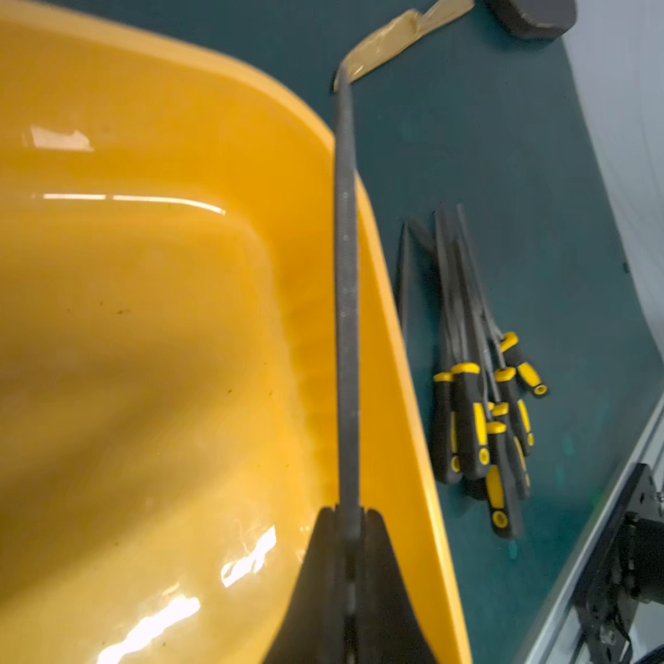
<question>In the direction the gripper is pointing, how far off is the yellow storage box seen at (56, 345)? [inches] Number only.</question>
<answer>1.8</answer>
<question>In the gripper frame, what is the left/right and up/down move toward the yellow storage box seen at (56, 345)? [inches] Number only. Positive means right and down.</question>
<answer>[-3.9, -1.0]</answer>
